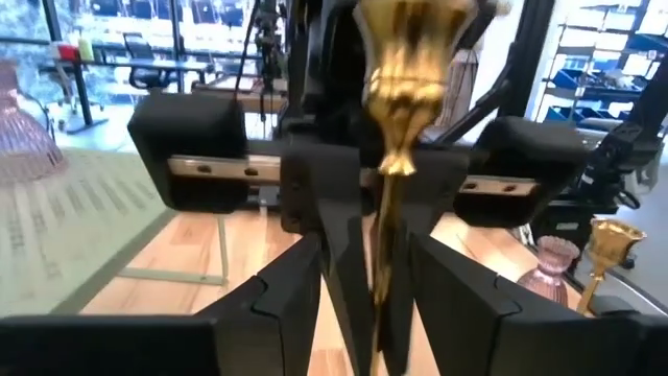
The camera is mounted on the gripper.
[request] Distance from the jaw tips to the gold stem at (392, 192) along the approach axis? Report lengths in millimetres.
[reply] 17 millimetres.
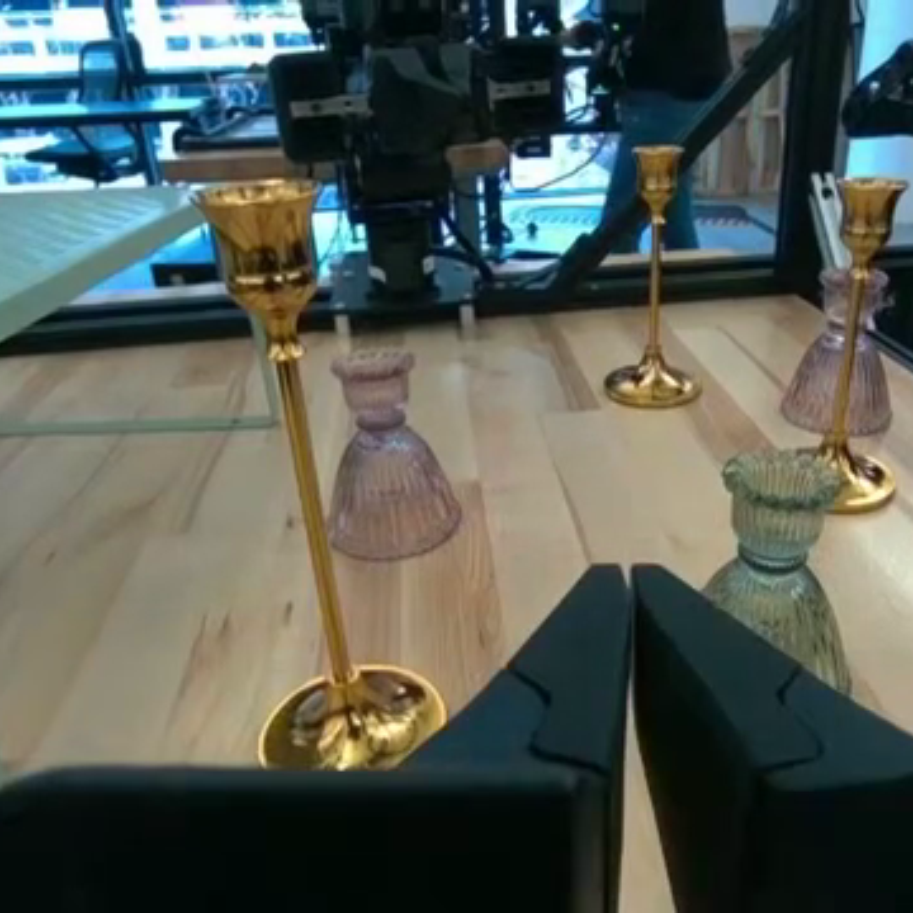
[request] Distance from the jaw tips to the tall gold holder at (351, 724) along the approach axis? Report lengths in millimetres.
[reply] 142 millimetres.
